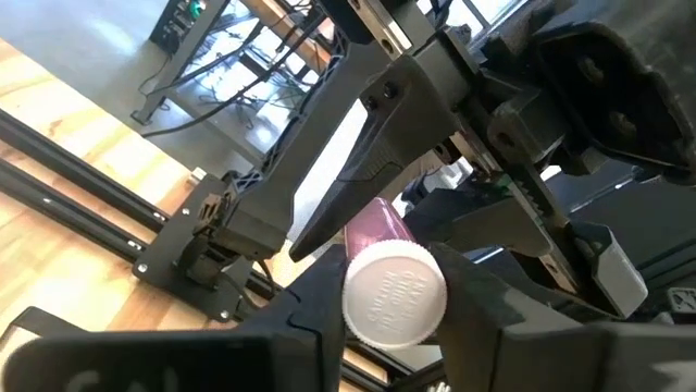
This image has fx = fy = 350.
Prompt: how far r the fingers from the white cap at pixel (394,294)
A rough figure will do.
Response: Approx. 1 in

